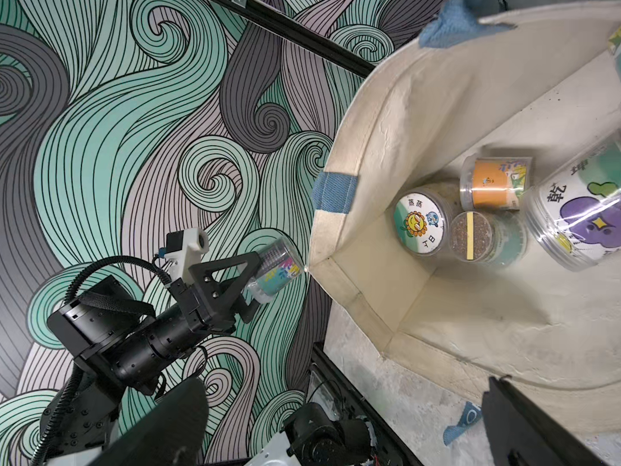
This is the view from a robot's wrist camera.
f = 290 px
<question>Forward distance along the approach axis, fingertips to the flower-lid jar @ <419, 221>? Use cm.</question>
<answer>27.1</answer>
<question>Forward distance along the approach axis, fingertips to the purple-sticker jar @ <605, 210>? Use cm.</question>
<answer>14.5</answer>
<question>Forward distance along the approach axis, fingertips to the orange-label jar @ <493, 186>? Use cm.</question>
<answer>25.0</answer>
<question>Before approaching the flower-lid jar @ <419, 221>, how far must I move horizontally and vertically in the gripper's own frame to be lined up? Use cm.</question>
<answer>right by 10.0 / down by 6.3</answer>
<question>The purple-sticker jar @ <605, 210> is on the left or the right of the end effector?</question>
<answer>right</answer>
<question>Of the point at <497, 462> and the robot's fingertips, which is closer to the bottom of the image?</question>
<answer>The point at <497, 462></answer>
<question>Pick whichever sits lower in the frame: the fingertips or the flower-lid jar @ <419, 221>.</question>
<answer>The fingertips</answer>
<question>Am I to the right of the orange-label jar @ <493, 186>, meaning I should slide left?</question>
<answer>No</answer>
